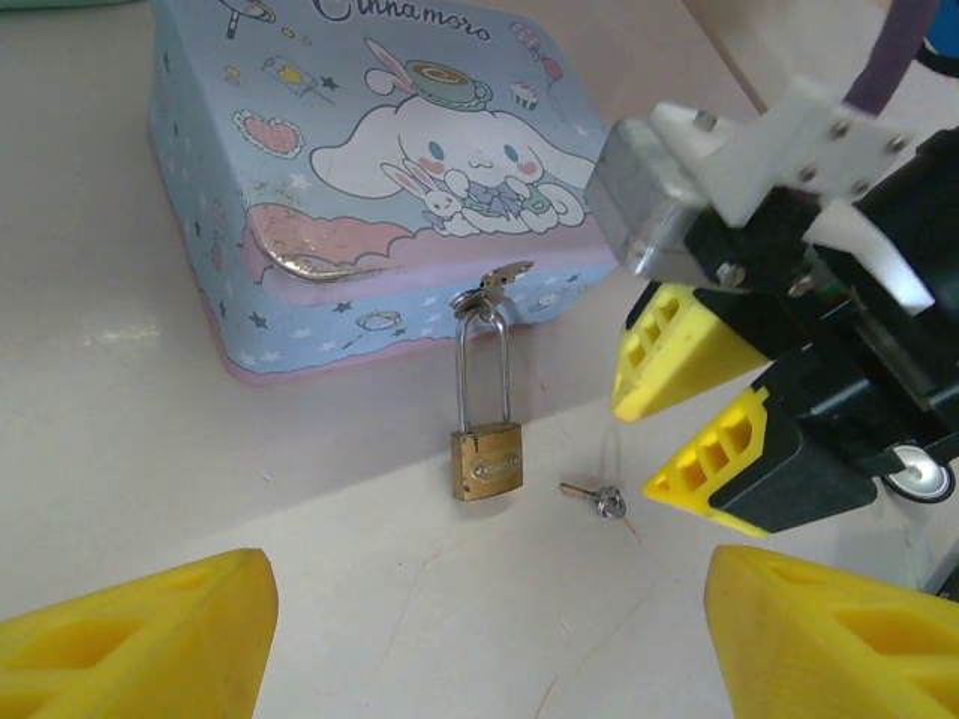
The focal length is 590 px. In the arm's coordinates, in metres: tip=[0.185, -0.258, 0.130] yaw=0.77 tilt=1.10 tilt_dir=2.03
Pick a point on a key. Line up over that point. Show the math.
Key: pixel (607, 501)
Spot straight below the gripper: (292, 651)
Gap right in the image ≈ 0.130 m
Gap up in the image ≈ 0.068 m
Image right, in the arm's axes = (cos(yaw), sin(yaw)) = (cos(0.77), sin(0.77)) = (0.718, 0.696)
Image up, in the arm's axes = (-sin(yaw), cos(yaw)) = (-0.696, 0.718)
Move = gap right * image right + gap up * image up = 0.130 * (0.718, 0.696) + 0.068 * (-0.696, 0.718) = (0.046, 0.139) m
New position = tip + move = (0.185, -0.258) + (0.046, 0.139) = (0.231, -0.119) m
Length of the move = sqrt(0.046^2 + 0.139^2) = 0.146 m
Already lined up (within 0.02 m)? 0.146 >= 0.02, so no
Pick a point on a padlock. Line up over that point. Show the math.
Padlock: pixel (487, 450)
Spot straight below the gripper: (292, 651)
Gap right in the image ≈ 0.057 m
Gap up in the image ≈ 0.072 m
Image right, in the arm's axes = (cos(yaw), sin(yaw)) = (cos(0.77), sin(0.77)) = (0.718, 0.696)
Image up, in the arm's axes = (-sin(yaw), cos(yaw)) = (-0.696, 0.718)
Move = gap right * image right + gap up * image up = 0.057 * (0.718, 0.696) + 0.072 * (-0.696, 0.718) = (-0.009, 0.091) m
New position = tip + move = (0.185, -0.258) + (-0.009, 0.091) = (0.176, -0.167) m
Length of the move = sqrt((-0.009)^2 + 0.091^2) = 0.091 m
Already lined up (within 0.02 m)? 0.091 >= 0.02, so no
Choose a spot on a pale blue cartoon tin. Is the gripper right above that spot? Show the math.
Pale blue cartoon tin: pixel (400, 149)
Spot straight below the gripper: (292, 651)
Gap right in the image ≈ -0.009 m, after correcting for the viewing angle (in raw pixels, the point is right of the landing spot)
Gap up in the image ≈ 0.143 m
Image right, in the arm's axes = (cos(yaw), sin(yaw)) = (cos(0.77), sin(0.77)) = (0.718, 0.696)
Image up, in the arm's axes = (-sin(yaw), cos(yaw)) = (-0.696, 0.718)
Move = gap right * image right + gap up * image up = -0.009 * (0.718, 0.696) + 0.143 * (-0.696, 0.718) = (-0.106, 0.096) m
New position = tip + move = (0.185, -0.258) + (-0.106, 0.096) = (0.079, -0.162) m
Length of the move = sqrt((-0.106)^2 + 0.096^2) = 0.143 m
Lined up (within 0.02 m)? 0.143 >= 0.02, so no
